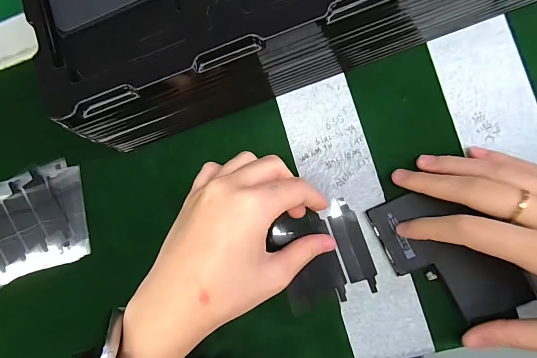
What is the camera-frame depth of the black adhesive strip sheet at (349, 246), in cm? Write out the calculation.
Edges: (339, 199), (373, 293)
True span across the view ~ 7.0 cm
Span in the image = sqrt((373 - 339)**2 + (293 - 199)**2) = 100 px
Focal length ~ 320 px
Distance from the camera = focal length * true span / span in the image = 320 * 7.0 / 100 = 22.4 cm
